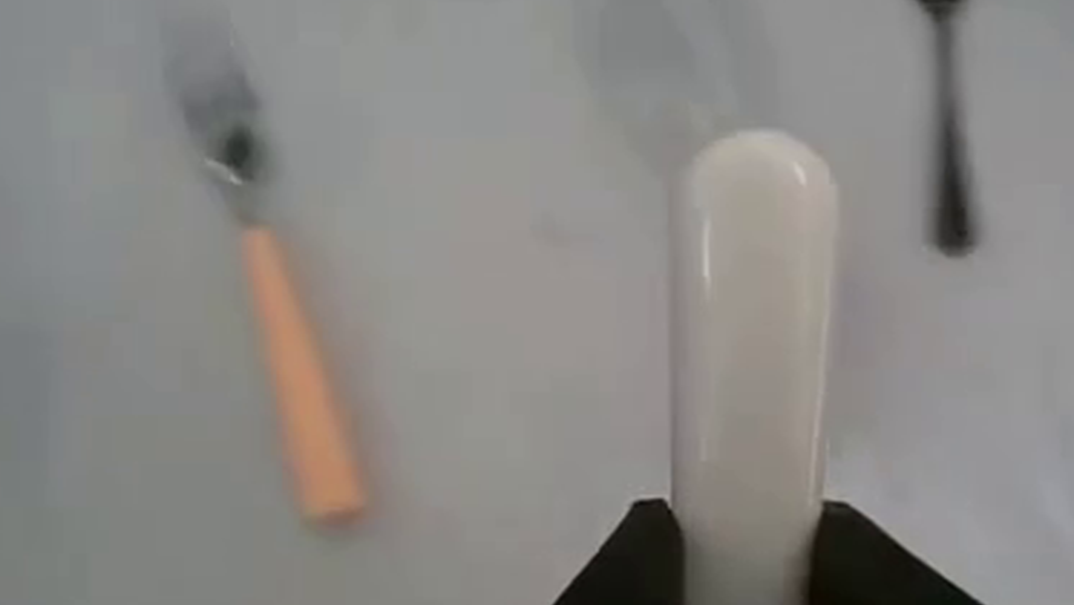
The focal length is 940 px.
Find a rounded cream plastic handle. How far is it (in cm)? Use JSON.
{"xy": [755, 211], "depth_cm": 8.1}
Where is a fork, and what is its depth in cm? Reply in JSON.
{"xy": [220, 105], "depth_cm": 35.8}
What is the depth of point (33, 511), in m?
0.287
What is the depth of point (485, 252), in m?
0.343
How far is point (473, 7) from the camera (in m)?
0.385
